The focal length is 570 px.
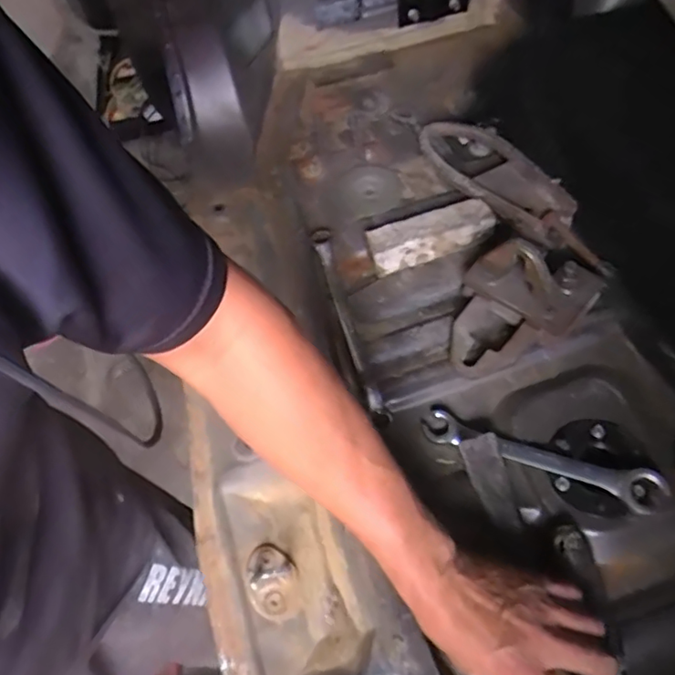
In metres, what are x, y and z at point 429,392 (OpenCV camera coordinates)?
(0.093, 0.056, 0.574)

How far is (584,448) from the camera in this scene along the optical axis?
1.699 feet

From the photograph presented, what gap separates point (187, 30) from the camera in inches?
26.56

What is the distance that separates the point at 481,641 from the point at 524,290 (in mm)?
317

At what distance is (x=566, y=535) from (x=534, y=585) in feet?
0.23

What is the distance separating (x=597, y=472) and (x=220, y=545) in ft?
1.11

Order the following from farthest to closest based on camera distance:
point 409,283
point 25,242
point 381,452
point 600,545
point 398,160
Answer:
point 398,160 > point 409,283 > point 600,545 > point 381,452 > point 25,242

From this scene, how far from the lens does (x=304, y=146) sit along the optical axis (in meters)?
0.77

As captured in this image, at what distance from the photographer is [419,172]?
0.73m

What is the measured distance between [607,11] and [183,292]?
0.73 m

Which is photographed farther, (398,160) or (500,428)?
(398,160)

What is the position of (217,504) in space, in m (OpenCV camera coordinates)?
(-0.109, 0.153, 0.519)

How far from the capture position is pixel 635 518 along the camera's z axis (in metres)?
0.48

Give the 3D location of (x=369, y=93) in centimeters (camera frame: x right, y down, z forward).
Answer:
(4.7, -34.8, 81.1)

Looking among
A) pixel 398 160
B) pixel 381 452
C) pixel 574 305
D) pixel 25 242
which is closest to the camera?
pixel 25 242

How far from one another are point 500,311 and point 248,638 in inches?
15.10

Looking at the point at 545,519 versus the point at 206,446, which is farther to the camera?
the point at 206,446

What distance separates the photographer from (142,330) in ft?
0.97

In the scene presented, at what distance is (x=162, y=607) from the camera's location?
0.51m

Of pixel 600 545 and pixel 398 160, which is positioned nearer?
pixel 600 545

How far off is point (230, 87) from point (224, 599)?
1.912ft

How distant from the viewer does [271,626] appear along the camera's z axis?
0.47 metres

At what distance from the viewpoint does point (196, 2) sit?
2.150 feet
